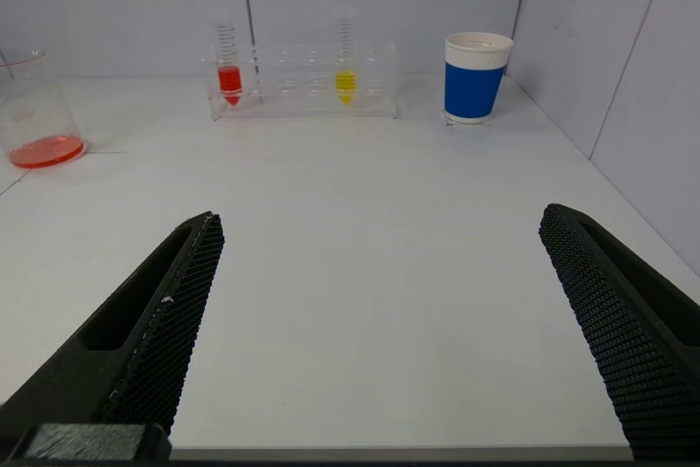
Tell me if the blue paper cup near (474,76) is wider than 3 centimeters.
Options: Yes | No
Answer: Yes
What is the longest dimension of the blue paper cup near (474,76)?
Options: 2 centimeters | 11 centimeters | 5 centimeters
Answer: 11 centimeters
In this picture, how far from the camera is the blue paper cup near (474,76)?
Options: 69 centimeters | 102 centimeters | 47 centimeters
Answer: 47 centimeters
